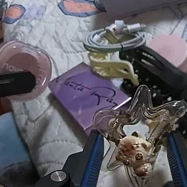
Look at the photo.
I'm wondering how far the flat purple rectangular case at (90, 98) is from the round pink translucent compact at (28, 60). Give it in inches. 2.6 inches
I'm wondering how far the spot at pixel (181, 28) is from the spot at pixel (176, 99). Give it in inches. 4.5 inches
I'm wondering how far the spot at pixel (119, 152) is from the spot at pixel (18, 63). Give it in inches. 4.5 inches
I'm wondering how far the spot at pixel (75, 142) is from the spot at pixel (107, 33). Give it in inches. 5.3 inches
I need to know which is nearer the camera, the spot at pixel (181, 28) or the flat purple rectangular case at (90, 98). The flat purple rectangular case at (90, 98)
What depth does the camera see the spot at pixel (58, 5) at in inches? 15.1 inches
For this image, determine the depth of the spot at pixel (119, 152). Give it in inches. 4.4 inches
